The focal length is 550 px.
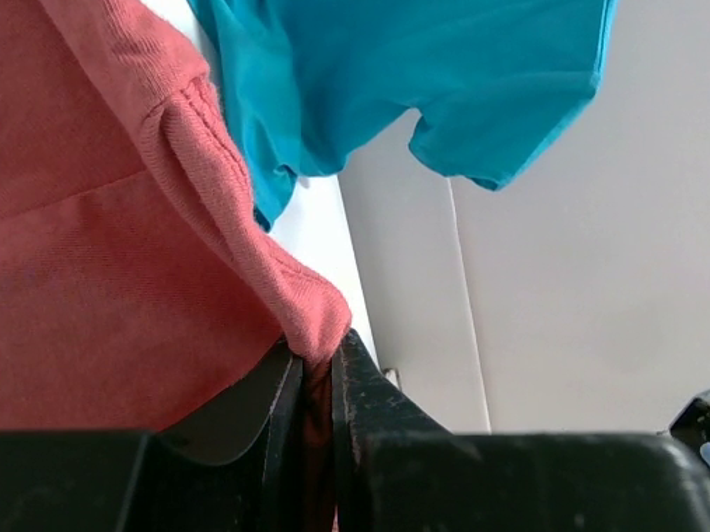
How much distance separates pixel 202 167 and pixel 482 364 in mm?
765

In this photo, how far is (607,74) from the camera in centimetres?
71.7

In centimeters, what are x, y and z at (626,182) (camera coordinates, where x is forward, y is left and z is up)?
(73.1, -35.9, 11.0)

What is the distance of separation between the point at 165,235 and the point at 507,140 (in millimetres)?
420

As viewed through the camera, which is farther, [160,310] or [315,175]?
[315,175]

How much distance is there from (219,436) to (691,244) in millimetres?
791

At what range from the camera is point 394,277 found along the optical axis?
84.2 centimetres

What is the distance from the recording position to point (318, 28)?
0.614 meters

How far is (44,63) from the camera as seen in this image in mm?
142

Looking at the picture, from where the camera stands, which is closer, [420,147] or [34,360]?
[34,360]

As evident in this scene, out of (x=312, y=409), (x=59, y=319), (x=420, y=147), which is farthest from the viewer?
(x=420, y=147)

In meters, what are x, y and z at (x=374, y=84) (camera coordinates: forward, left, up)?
(0.567, -0.020, 0.186)

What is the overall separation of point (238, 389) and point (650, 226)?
0.760 metres

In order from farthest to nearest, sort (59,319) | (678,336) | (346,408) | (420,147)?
(678,336) → (420,147) → (59,319) → (346,408)

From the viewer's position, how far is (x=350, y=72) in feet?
1.919

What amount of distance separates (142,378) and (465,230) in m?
0.693

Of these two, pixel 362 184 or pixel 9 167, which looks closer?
pixel 9 167

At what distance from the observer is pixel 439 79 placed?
53.6 centimetres

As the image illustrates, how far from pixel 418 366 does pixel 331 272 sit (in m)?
0.261

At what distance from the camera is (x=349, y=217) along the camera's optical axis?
84.5 centimetres

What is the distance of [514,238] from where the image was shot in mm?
783

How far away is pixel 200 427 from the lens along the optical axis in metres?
0.078

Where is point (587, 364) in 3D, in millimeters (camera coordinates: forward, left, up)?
(780, -330, -140)
